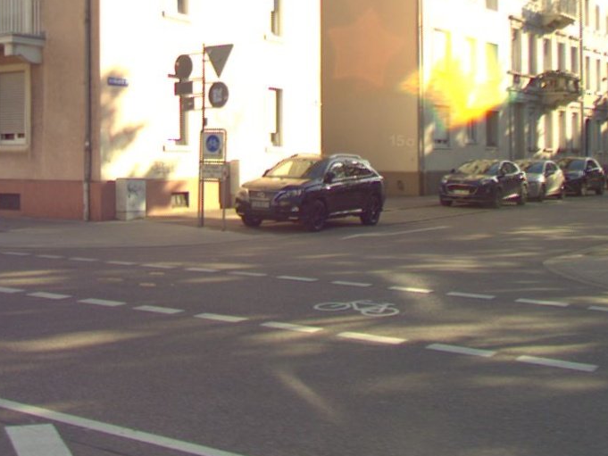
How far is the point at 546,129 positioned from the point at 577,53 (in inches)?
274

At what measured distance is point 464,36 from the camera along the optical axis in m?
39.3

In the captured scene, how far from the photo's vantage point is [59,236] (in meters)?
17.2

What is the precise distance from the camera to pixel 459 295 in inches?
405

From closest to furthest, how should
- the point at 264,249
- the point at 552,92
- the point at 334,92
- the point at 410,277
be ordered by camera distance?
the point at 410,277 → the point at 264,249 → the point at 334,92 → the point at 552,92

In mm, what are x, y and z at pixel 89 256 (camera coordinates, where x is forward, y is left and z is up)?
(13467, 3252, -465)

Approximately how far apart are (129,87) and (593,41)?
41621mm

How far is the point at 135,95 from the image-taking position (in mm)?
21202

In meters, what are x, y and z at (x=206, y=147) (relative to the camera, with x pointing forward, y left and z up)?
(24.34, 2.63, 2.09)

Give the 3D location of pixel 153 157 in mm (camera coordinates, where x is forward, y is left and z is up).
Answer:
(22018, 3723, 1667)

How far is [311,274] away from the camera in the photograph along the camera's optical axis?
1197 cm

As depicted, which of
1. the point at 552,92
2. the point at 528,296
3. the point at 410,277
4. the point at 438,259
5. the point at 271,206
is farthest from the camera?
the point at 552,92

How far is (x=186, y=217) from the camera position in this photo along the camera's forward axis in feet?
73.5

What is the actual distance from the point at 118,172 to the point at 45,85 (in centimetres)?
276

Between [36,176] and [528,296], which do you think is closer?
[528,296]

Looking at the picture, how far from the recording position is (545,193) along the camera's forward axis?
115ft

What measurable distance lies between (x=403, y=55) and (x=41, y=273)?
26266 mm

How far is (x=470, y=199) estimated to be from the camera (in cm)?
3048

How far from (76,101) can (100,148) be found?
4.27 ft

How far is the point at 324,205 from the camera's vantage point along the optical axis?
20800 mm

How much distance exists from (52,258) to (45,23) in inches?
371

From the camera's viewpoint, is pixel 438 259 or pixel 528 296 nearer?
pixel 528 296
